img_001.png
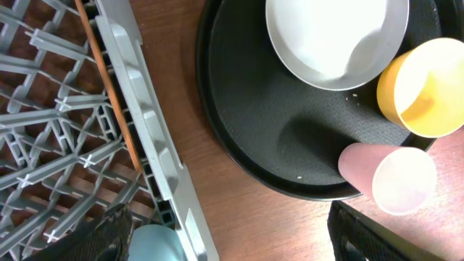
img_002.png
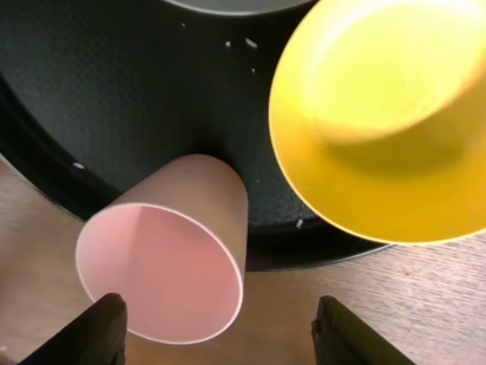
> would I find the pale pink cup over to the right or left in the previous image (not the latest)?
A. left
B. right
B.
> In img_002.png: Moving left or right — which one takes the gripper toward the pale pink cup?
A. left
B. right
A.
